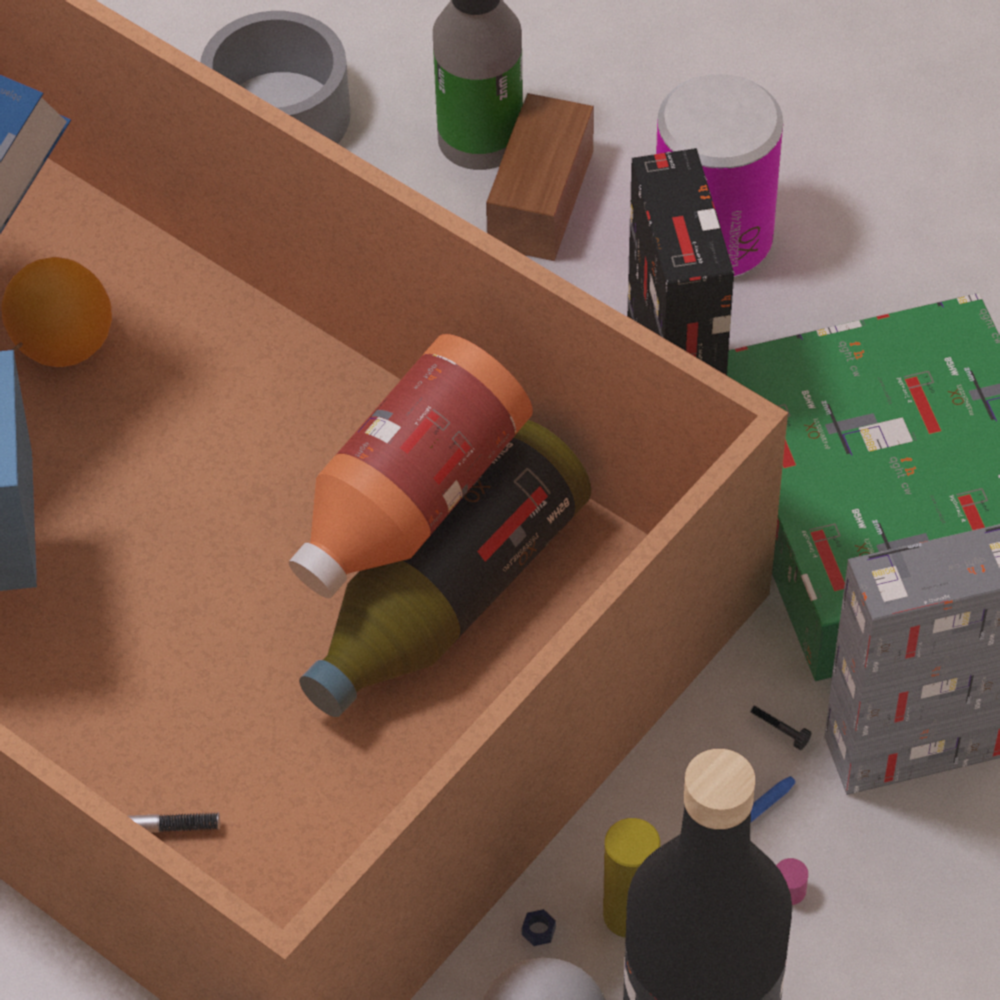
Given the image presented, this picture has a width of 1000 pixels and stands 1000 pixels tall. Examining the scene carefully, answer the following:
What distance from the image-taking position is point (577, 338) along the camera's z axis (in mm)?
1638

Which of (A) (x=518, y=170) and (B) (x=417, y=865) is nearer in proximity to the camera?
(B) (x=417, y=865)

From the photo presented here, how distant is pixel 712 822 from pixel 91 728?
1.590ft

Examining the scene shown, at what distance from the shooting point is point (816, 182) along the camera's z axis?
189.1cm

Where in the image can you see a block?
(541, 175)

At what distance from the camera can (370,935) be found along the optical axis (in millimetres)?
1470

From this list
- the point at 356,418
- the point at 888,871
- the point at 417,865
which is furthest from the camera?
the point at 356,418

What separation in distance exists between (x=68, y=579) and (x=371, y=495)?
22.1cm

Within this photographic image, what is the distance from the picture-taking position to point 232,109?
171.5 centimetres

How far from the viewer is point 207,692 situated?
5.500 feet

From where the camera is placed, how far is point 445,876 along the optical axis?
1.514 metres

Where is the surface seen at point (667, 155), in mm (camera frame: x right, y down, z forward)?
(93, -190, 1672)

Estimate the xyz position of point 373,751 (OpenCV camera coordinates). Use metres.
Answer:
(-0.069, 0.137, 1.652)

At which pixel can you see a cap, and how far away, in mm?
[795,878], 1584 mm

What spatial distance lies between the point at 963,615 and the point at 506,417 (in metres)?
0.279

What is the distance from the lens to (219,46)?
1.902 metres

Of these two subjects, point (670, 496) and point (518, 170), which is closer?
point (670, 496)

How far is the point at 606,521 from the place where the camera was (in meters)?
1.739

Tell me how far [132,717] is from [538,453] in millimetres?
268
